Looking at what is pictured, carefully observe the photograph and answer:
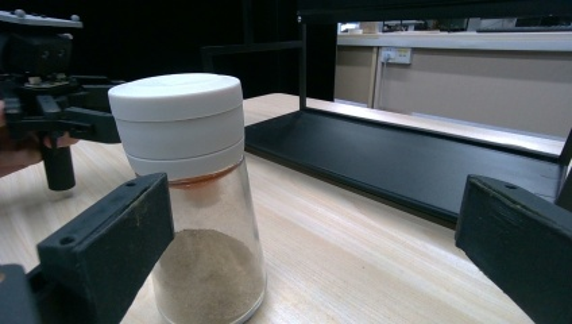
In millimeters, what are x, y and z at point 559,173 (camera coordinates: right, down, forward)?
(299, 12, 318)

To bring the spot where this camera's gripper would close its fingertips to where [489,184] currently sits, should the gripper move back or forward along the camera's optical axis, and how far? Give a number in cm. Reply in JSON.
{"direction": "back", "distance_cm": 3.1}

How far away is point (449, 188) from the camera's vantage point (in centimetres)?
28.9

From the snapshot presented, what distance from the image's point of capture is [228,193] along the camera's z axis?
0.13 m

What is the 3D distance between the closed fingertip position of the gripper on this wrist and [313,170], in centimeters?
21.6

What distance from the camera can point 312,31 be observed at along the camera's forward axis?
1.34 m

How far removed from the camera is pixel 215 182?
12.0cm

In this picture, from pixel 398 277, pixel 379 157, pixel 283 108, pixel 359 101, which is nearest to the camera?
pixel 398 277

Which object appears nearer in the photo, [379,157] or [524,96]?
[379,157]

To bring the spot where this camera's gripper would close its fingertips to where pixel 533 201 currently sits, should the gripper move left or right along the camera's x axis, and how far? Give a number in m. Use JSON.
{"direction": "right", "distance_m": 0.052}

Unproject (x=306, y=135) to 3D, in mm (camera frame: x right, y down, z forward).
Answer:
(31, -38, 425)

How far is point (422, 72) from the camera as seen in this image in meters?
1.55

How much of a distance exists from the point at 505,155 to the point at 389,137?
5.52 inches

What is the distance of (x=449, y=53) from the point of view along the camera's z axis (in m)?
1.44

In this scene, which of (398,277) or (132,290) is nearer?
(132,290)

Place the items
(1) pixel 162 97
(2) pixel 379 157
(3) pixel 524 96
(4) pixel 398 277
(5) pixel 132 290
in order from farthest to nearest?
(3) pixel 524 96, (2) pixel 379 157, (4) pixel 398 277, (1) pixel 162 97, (5) pixel 132 290

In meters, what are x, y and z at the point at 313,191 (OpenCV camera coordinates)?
(0.028, 0.029, 0.294)

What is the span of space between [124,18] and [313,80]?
84.2cm

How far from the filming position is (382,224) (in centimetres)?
24.3

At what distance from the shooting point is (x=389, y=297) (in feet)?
0.58

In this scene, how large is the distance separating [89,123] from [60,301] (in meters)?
0.23

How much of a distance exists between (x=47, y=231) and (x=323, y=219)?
8.93 inches

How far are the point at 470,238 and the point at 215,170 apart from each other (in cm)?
8.9

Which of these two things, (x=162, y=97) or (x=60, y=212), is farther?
(x=60, y=212)

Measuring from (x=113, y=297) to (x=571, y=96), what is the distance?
5.425 ft

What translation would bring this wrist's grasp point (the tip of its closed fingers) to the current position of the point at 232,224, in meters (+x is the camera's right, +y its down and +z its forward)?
(-0.033, 0.022, 0.021)

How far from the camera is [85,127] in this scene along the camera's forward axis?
0.24 meters
